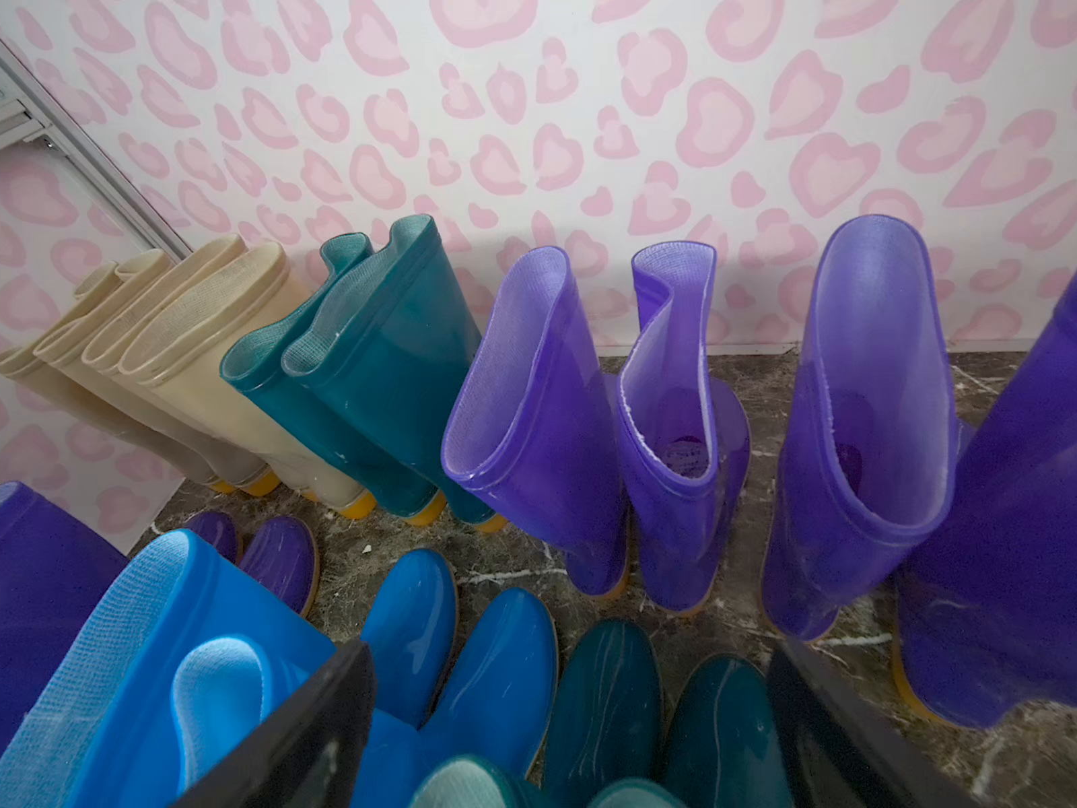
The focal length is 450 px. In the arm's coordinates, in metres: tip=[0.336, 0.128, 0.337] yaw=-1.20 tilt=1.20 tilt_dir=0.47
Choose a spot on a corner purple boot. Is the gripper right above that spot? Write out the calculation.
Corner purple boot: at (528, 444)
Spot straight below the gripper: (673, 783)
Error right in the picture ≈ -0.040 m
Error up in the picture ≈ 0.112 m
Picture right, in the arm's axes = (cos(yaw), sin(yaw)) = (cos(-1.20), sin(-1.20)) = (0.362, -0.932)
Picture up, in the arm's axes = (-sin(yaw), cos(yaw)) = (0.932, 0.362)
Move = error right × picture right + error up × picture up = -0.040 × (0.362, -0.932) + 0.112 × (0.932, 0.362) = (0.090, 0.078) m
Target = tip + move = (0.336, 0.128) + (0.090, 0.078) = (0.426, 0.206) m
Distance to move = √(0.090² + 0.078²) = 0.119 m
Lined up (within 0.02 m)? 0.119 ≥ 0.02, so no
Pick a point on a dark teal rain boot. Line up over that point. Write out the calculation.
Dark teal rain boot: at (380, 357)
Spot straight below the gripper: (673, 783)
Error right in the picture ≈ -0.161 m
Error up in the picture ≈ 0.213 m
Picture right, in the arm's axes = (cos(yaw), sin(yaw)) = (cos(-1.20), sin(-1.20)) = (0.362, -0.932)
Picture up, in the arm's axes = (-sin(yaw), cos(yaw)) = (0.932, 0.362)
Move = error right × picture right + error up × picture up = -0.161 × (0.362, -0.932) + 0.213 × (0.932, 0.362) = (0.140, 0.227) m
Target = tip + move = (0.336, 0.128) + (0.140, 0.227) = (0.476, 0.355) m
Distance to move = √(0.140² + 0.227²) = 0.267 m
Already lined up (within 0.02 m)? 0.267 ≥ 0.02, so no
